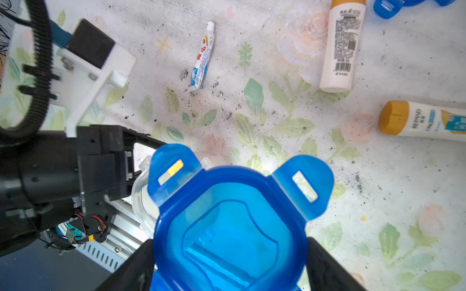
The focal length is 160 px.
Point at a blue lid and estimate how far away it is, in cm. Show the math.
Pixel: (230, 240)
Edge pixels: (159, 217), (315, 217)
Span in pixels = 315 - 159 = 156 px
Actual span ≈ 8.6 cm
Distance from the camera = focal length · actual span / span in pixels = 160 · 8.6 / 156 = 8.8 cm
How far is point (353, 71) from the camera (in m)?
0.241
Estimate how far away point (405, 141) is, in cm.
24.0
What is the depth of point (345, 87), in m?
0.225
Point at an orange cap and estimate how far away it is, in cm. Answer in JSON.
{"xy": [395, 111], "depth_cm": 21.7}
